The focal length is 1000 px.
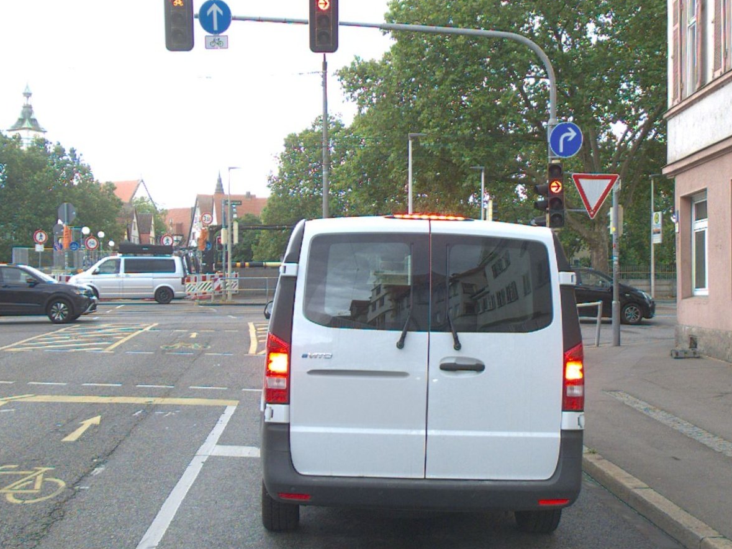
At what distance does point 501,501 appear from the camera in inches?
213

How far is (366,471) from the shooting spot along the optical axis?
541cm

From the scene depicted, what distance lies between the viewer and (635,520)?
6594 millimetres

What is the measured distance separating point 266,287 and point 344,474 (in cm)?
4310

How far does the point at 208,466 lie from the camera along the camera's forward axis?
826 centimetres

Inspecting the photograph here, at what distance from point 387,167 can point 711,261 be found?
33.0 metres

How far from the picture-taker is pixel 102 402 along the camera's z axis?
11716 millimetres

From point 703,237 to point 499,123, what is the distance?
919 inches

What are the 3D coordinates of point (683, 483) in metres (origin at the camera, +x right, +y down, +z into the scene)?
(2.33, 1.46, 7.31)

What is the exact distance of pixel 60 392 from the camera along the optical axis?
40.7ft

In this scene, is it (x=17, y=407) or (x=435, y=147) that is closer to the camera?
(x=17, y=407)

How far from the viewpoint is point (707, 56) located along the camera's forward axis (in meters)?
17.4

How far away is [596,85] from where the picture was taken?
42.4 metres

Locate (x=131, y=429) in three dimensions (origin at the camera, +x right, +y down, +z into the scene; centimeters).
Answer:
(-233, 147, 996)

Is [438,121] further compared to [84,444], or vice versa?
[438,121]

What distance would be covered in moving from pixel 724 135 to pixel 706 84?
133cm

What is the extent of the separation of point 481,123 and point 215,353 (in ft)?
85.7

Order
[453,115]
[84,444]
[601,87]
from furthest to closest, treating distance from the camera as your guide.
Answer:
[453,115] → [601,87] → [84,444]

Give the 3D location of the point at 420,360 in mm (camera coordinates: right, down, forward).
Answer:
(293, 442, 5406)

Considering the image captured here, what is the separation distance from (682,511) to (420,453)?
215 cm

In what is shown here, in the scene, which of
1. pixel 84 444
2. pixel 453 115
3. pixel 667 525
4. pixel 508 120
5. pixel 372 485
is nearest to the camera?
pixel 372 485

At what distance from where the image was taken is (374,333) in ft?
17.8

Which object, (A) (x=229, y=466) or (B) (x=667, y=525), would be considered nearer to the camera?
(B) (x=667, y=525)
